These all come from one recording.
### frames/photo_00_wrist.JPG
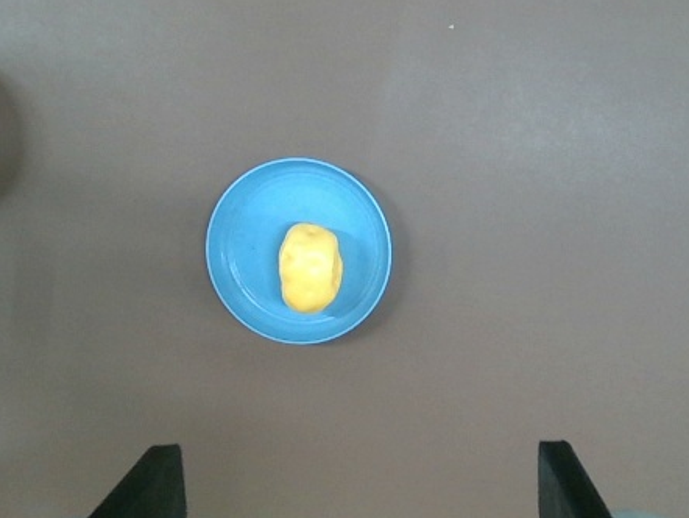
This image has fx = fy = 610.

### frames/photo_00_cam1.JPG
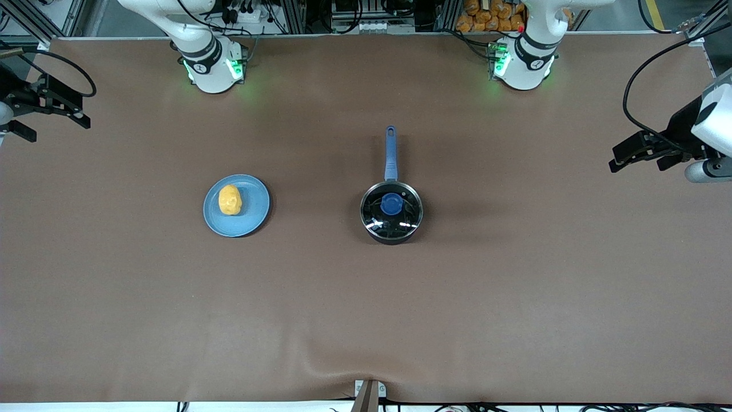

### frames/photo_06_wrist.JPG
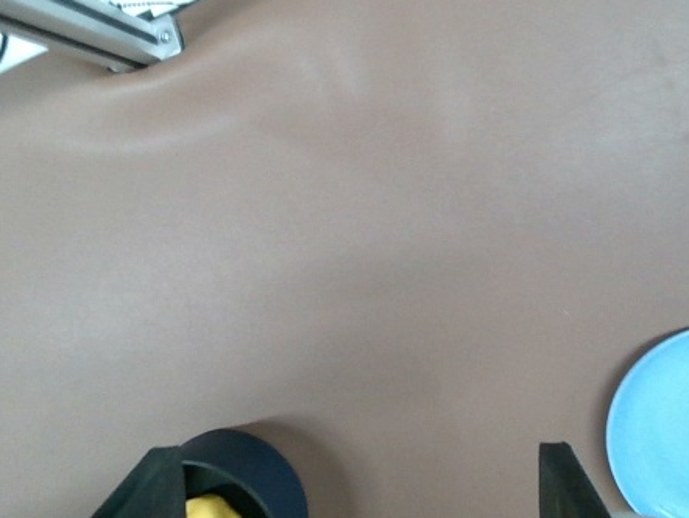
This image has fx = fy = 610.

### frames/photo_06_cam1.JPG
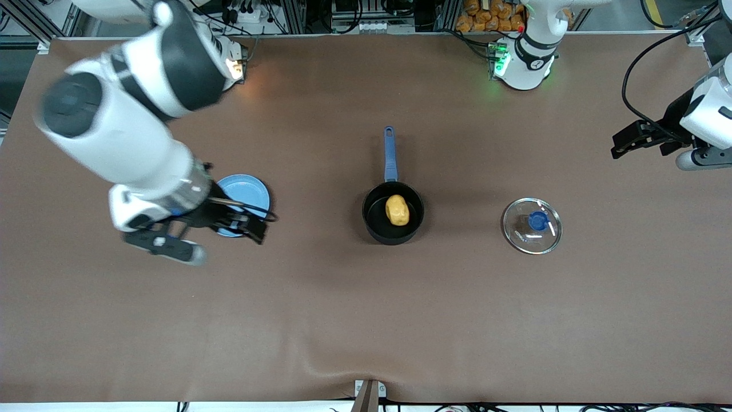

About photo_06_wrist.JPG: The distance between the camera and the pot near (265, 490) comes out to 54.1 centimeters.
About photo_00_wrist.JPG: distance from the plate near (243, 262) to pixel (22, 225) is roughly 26.2 centimeters
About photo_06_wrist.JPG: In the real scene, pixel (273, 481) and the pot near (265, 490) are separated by 2.2 centimeters, point to point.
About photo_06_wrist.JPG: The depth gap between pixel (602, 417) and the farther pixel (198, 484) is 11.2 centimeters.
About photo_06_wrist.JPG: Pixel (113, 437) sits 66.3 centimeters from the camera.
